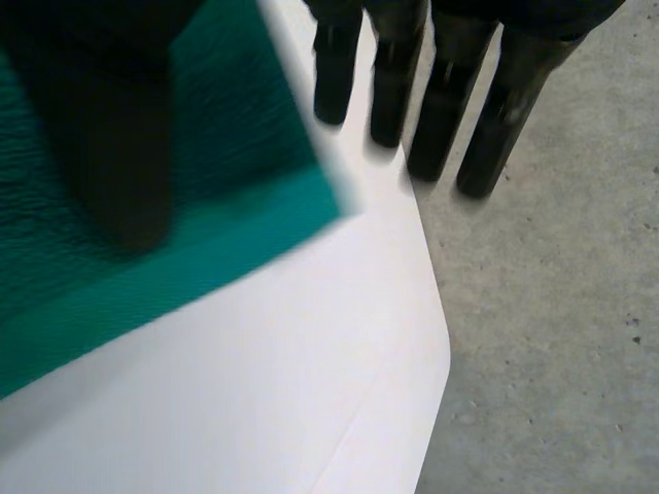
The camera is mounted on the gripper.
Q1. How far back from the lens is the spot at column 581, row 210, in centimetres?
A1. 44.4 centimetres from the camera.

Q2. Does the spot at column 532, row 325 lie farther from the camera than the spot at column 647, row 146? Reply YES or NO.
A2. YES

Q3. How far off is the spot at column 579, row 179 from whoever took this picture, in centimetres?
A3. It's about 43.7 centimetres away.

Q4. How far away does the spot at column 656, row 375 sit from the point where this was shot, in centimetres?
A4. 45.9 centimetres.

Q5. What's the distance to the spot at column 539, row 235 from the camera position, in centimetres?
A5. 47.0 centimetres or so.

